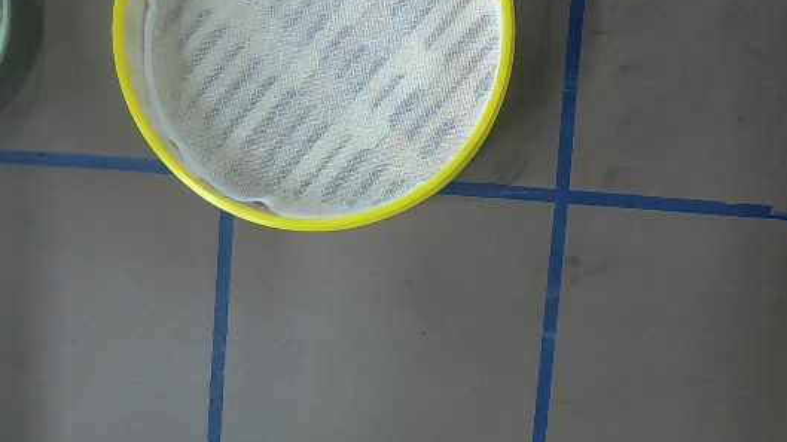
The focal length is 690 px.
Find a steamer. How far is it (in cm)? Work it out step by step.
Position in the image: (314, 46)
Opposite edges: (113, 47), (514, 47)
Size in the image = 514 − 113 = 401 px
True size ≈ 22.3 cm
Distance from the camera = focal length × true size ÷ size in the image = 690 × 22.3 ÷ 401 = 38.4 cm
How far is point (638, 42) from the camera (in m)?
0.493
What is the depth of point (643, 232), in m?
0.504
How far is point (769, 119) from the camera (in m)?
0.497
